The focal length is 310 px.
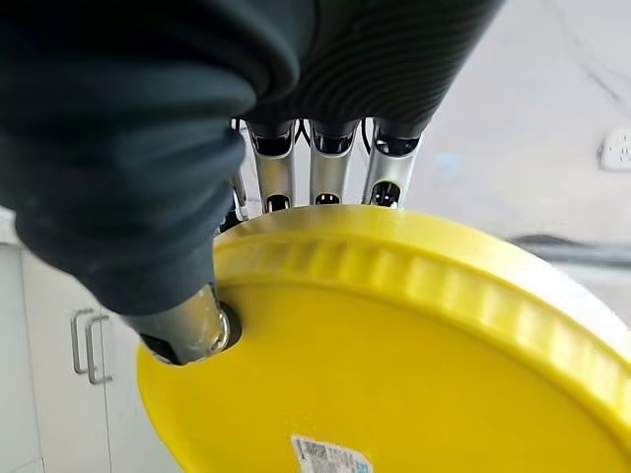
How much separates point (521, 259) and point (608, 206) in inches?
28.28

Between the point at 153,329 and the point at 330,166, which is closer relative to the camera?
the point at 153,329

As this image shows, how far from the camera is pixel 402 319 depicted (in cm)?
9.3

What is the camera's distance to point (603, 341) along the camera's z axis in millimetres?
84

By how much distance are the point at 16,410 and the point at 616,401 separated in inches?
46.60

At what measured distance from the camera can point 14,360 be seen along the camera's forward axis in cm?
79.2

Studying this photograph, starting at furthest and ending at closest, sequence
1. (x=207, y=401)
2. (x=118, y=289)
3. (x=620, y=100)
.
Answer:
(x=620, y=100)
(x=207, y=401)
(x=118, y=289)

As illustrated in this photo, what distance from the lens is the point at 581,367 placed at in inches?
3.25

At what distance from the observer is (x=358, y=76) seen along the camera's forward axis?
0.071 m

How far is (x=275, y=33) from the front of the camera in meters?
0.049

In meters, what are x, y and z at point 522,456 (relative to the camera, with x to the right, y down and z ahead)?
(0.080, 0.074, 0.112)

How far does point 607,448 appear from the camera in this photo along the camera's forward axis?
0.094 m

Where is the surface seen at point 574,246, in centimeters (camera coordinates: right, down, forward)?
(54.3, -1.1, 62.0)

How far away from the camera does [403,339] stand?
98 millimetres

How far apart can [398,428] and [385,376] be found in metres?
0.032

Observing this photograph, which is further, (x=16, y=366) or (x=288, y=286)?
(x=16, y=366)

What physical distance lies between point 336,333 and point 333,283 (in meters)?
0.025

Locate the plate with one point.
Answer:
(415, 366)
